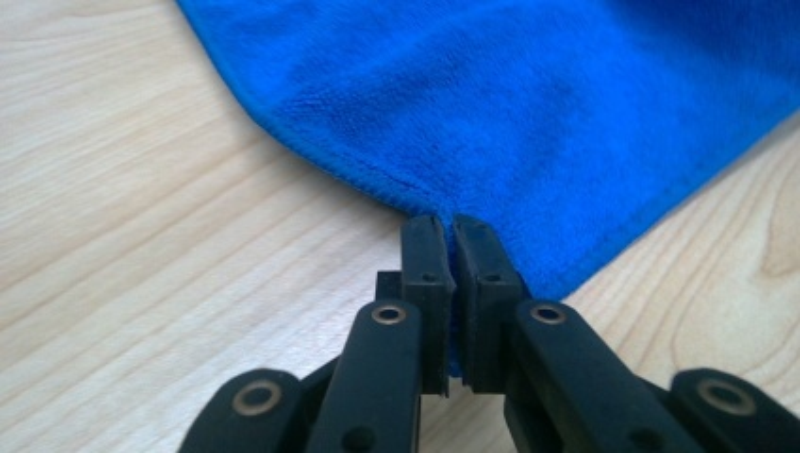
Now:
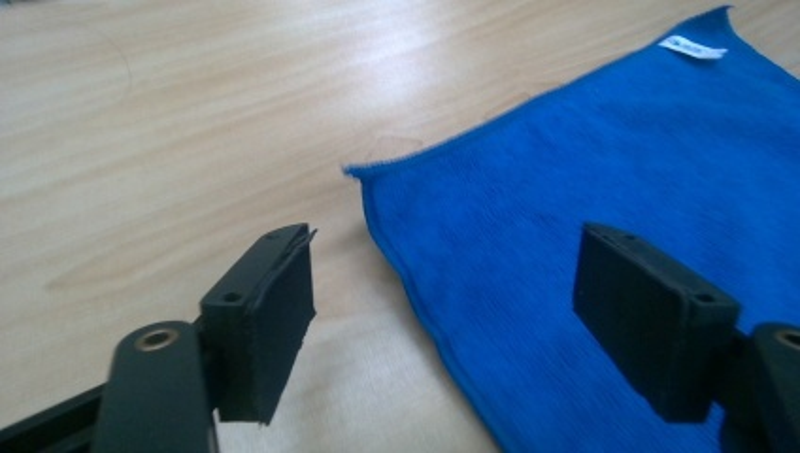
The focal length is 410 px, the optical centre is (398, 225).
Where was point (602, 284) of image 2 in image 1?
on the gripper
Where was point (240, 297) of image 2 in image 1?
on the gripper
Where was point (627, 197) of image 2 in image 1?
out of view
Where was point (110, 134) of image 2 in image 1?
out of view
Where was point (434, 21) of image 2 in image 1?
out of view
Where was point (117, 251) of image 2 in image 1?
out of view
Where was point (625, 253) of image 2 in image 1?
on the gripper
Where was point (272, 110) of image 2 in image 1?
out of view
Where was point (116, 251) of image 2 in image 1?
out of view
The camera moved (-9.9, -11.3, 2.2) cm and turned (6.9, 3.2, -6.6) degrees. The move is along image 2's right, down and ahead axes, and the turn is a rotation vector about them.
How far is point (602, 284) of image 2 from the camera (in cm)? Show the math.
In image 1: it moves with the camera, so can't triangulate
Depth ≈ 9.1 cm
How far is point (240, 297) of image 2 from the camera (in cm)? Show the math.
In image 1: it moves with the camera, so can't triangulate
Depth ≈ 6.8 cm
